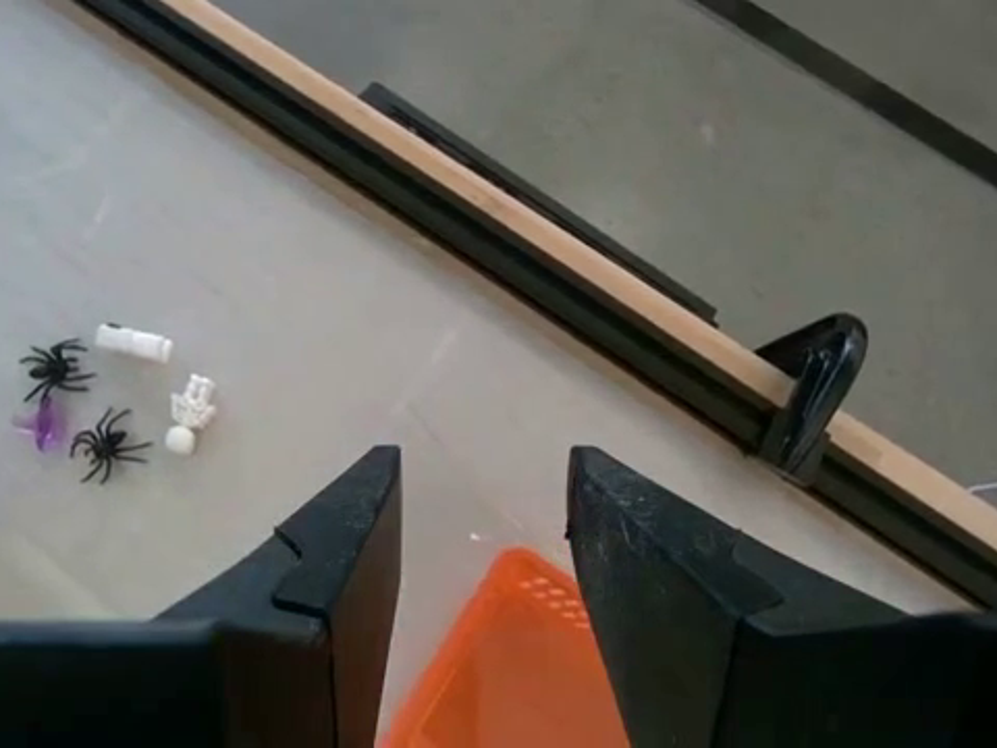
Input: Robot self-check: advance 40 cm in gripper direction; still short of the small white ball seen at <179, 439>?
Output: Nope.
Input: Which ways, and how much each, should the gripper shift so its fingertips land on the orange basket seen at <512, 688>?
Output: Looks like 2.0 cm to the right, 16.3 cm down and 11.7 cm forward.
Input: Is the small white ball seen at <179, 439> to your left, gripper-wise?
Output: Yep.
